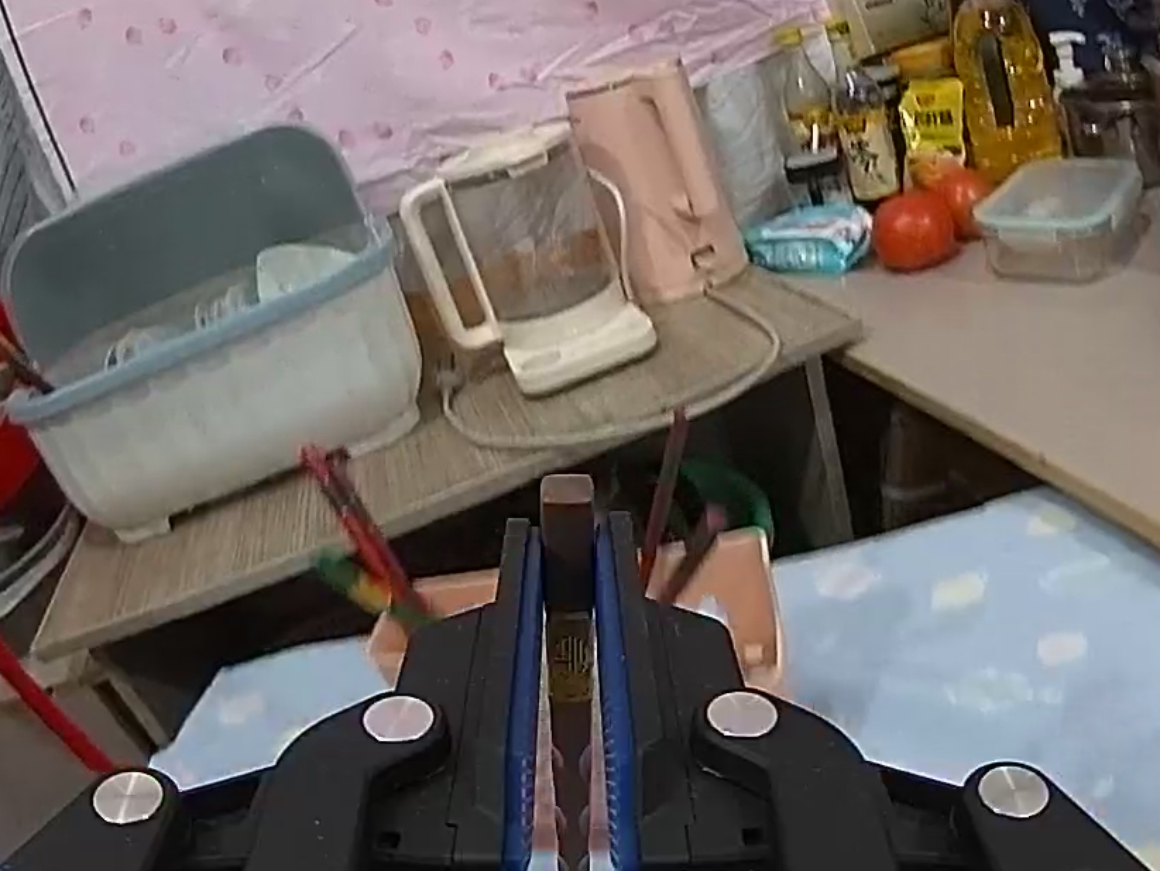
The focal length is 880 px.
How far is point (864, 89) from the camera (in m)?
1.036
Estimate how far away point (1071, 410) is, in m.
0.563
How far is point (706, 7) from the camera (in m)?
1.064
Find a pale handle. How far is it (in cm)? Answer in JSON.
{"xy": [483, 335], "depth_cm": 87.2}
